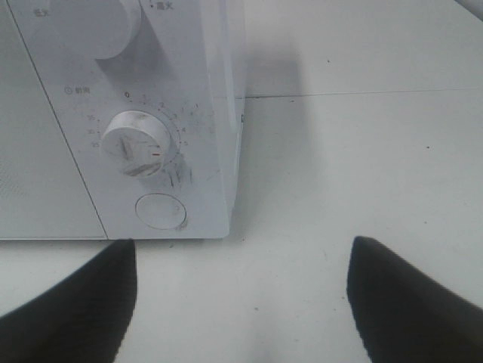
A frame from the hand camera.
The round button at x=160, y=211 — how wide is it in reality?
[A] 0.04m
[B] 0.09m
[C] 0.06m
Answer: [A]
i need the depth for the round button at x=160, y=211
[A] 0.26m
[B] 0.15m
[C] 0.47m
[D] 0.85m
Answer: [A]
